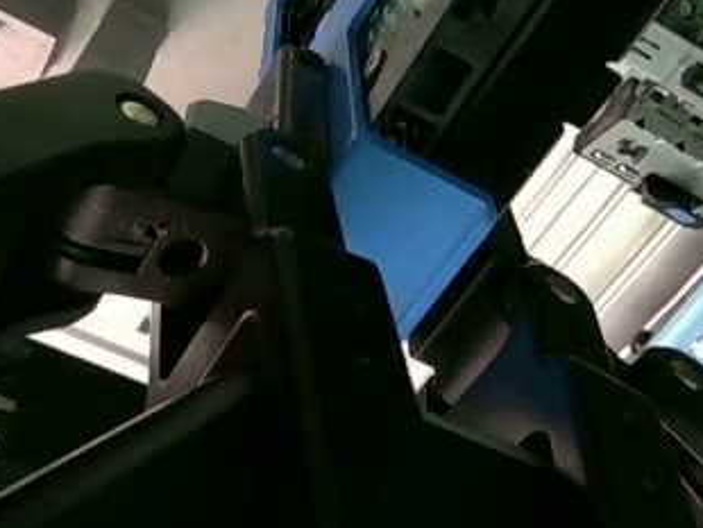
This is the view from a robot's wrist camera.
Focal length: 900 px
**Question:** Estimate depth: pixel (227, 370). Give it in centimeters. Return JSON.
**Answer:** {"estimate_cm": 9.6}

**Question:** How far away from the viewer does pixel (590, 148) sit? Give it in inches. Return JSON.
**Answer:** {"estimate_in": 14.1}

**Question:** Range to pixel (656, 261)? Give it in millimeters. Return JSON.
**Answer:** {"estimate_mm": 548}

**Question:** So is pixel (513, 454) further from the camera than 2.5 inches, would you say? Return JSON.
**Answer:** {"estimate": true}

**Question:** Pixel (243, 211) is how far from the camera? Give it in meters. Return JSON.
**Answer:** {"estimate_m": 0.109}

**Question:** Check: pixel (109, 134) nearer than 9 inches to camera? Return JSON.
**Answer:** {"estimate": true}

